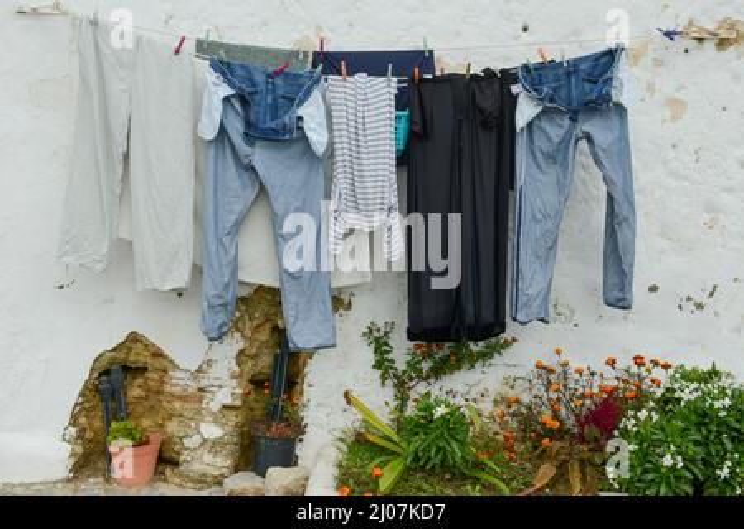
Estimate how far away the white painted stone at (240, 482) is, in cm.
430.7
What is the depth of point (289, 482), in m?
4.227
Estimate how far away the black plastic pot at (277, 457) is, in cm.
444.5
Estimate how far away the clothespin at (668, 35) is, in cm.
440.8
